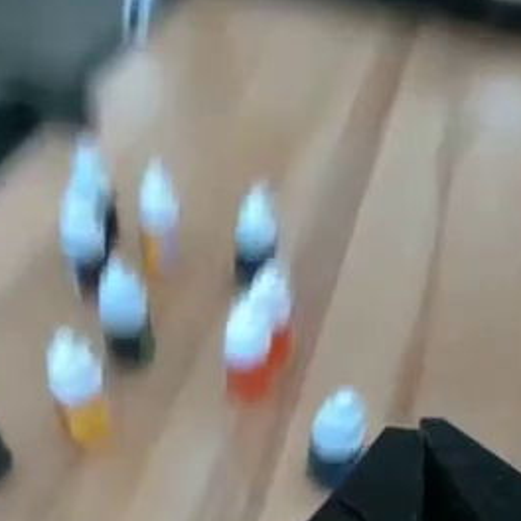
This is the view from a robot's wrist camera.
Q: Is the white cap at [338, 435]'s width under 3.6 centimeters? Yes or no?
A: yes
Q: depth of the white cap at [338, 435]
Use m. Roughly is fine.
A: 0.21
